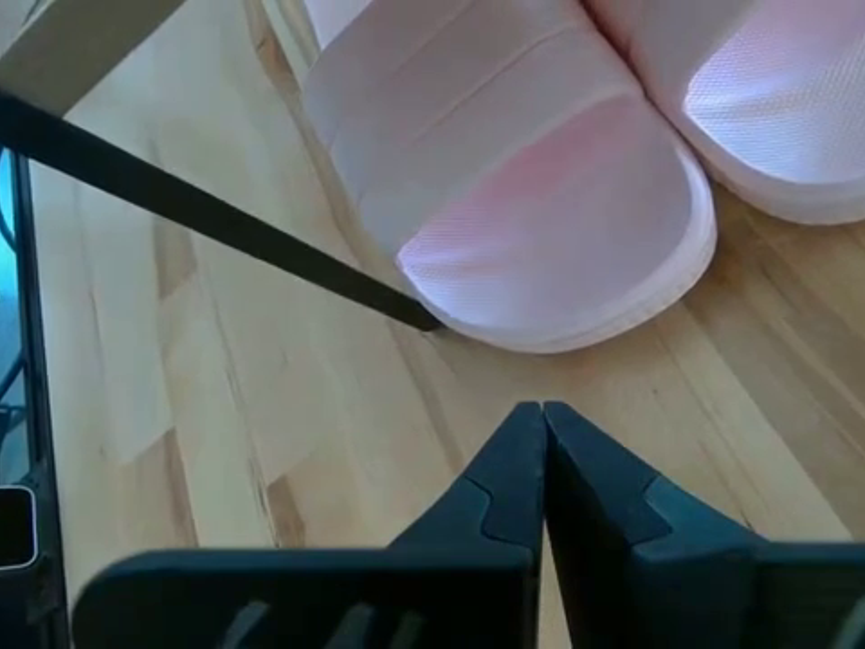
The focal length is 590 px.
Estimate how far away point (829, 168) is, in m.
0.138
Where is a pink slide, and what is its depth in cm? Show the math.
Location: (525, 182)
Opposite edges: (375, 238), (618, 56)
Size in the image = sqrt((618 - 375)^2 + (238 - 56)^2) = 304 px
Physical size ≈ 8.8 cm
Depth = focal length * physical size / size in the image = 590 * 8.8 / 304 = 17.1 cm
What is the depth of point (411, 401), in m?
0.216
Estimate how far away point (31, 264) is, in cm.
38.9
